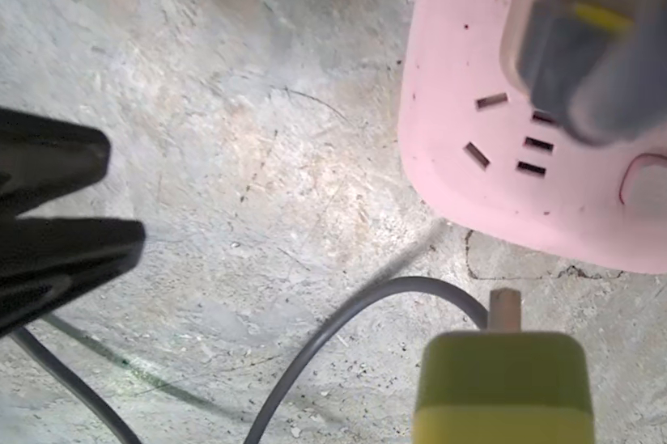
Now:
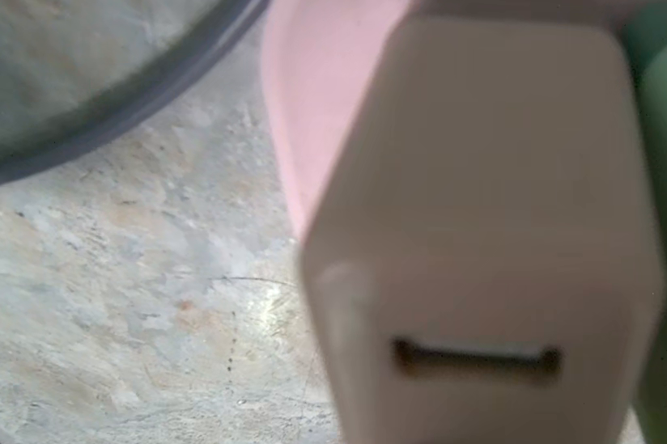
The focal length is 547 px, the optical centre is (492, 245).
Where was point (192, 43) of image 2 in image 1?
out of view
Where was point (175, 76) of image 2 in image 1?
out of view
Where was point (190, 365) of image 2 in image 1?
[206, 185]
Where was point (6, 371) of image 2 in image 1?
hidden
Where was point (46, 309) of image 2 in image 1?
[100, 78]
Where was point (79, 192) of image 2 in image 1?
out of view
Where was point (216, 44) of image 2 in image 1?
out of view
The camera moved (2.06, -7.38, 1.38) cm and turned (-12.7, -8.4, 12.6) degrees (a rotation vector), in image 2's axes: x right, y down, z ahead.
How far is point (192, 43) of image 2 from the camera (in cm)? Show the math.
In image 1: out of view, so can't triangulate
Estimated depth ≈ 10.2 cm
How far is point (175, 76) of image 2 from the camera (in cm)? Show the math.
In image 1: out of view, so can't triangulate
Estimated depth ≈ 10.6 cm
